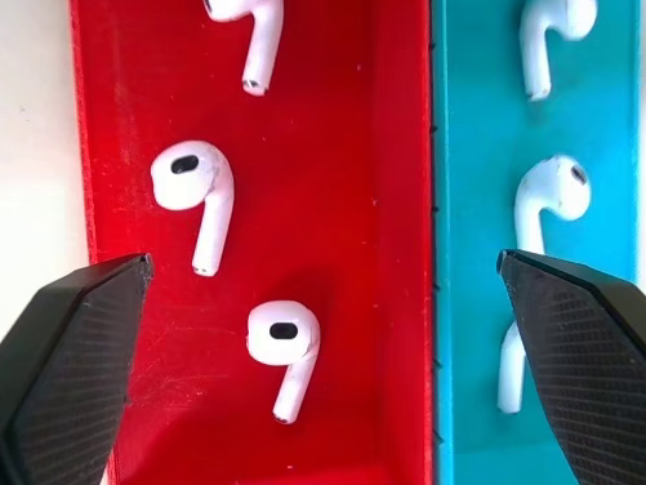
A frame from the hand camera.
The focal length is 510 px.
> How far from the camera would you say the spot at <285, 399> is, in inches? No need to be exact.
approximately 6in
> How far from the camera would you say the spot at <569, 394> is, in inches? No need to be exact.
approximately 3in
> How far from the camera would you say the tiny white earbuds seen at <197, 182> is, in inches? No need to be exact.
approximately 5in
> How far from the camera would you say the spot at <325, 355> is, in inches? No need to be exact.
approximately 7in
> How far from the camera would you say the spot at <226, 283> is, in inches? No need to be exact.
approximately 6in
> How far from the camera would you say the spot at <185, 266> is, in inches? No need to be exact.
approximately 6in
